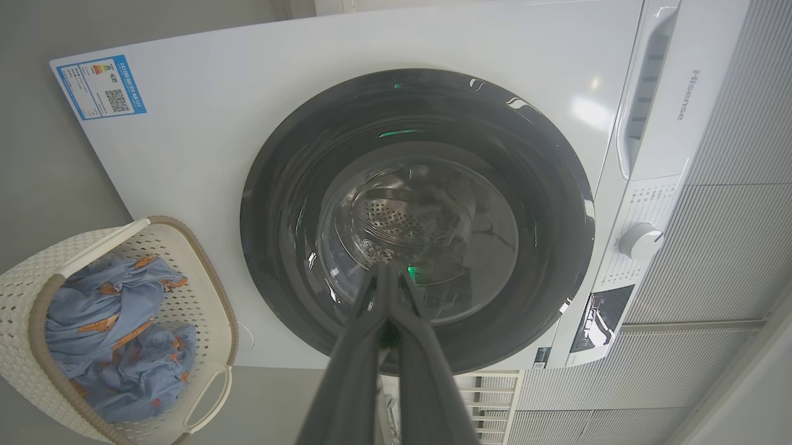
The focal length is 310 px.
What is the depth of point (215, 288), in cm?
48.5
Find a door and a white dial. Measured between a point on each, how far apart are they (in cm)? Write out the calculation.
Door: at (557, 247), depth ≈ 39.2 cm
White dial: at (641, 240), depth ≈ 40.1 cm
Offset in the image plane ≈ 12.2 cm
Depth offset = 40.1 - 39.2 = 0.9 cm
Distance = √(offset in the image plane² + depth offset²) = √(12.2² + 0.9²) = 12.2 cm
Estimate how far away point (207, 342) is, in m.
0.502
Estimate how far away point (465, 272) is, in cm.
48.7
